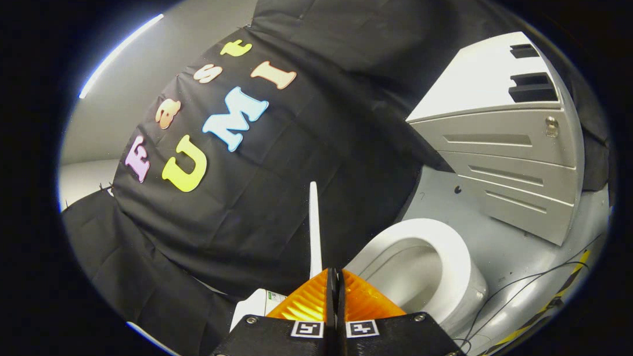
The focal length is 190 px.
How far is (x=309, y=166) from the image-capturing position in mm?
1081

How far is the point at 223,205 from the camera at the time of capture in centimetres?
97.9

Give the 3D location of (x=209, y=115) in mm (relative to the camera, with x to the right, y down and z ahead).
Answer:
(-662, -448, 984)

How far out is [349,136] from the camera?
1.134 m

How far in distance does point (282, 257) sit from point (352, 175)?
2.309 feet

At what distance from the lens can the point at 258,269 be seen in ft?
3.244

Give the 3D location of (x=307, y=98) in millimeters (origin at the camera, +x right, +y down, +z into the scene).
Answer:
(-66, -569, 1093)

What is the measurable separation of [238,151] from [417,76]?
106.3 cm

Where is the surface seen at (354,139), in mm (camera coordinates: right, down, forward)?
(231, -279, 1141)

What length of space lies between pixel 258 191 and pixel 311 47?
3.475 ft

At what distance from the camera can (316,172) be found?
1.086 metres

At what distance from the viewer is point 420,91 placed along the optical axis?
32.02 inches

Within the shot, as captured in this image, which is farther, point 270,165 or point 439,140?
point 270,165

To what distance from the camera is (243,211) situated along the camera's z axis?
1.000 m

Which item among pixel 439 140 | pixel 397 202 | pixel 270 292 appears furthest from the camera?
pixel 397 202

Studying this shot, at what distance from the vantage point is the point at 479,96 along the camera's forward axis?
20.7 centimetres

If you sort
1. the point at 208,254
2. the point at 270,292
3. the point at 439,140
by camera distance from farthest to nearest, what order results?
1. the point at 208,254
2. the point at 270,292
3. the point at 439,140

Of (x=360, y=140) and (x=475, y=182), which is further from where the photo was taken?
(x=360, y=140)

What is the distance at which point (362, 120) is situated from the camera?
115.7 centimetres

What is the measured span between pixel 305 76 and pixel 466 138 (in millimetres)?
1118

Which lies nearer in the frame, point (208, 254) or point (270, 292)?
point (270, 292)

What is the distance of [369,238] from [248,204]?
31.09 inches

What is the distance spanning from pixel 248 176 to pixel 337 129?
1.984 ft
